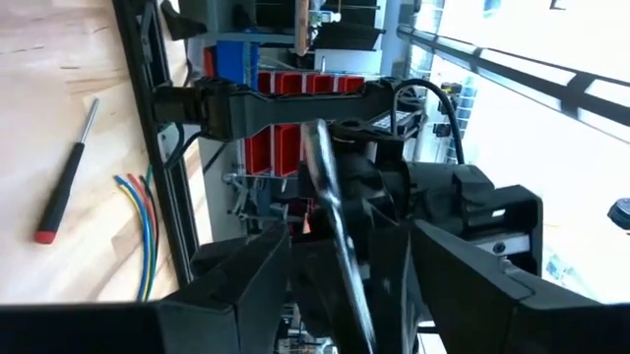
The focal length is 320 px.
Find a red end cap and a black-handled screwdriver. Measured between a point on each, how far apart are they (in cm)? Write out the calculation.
Red end cap: pixel (44, 236), depth: about 29.8 cm
Black-handled screwdriver: pixel (60, 196), depth: about 31.6 cm
Offset in the image plane: about 3.7 cm
Depth offset = 31.6 - 29.8 = 1.8 cm
Total distance = sqrt(offset in the image plane^2 + depth offset^2) = sqrt(3.7^2 + 1.8^2) = 4.1 cm
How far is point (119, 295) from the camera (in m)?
0.436
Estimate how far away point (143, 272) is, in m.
0.491
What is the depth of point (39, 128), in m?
0.299
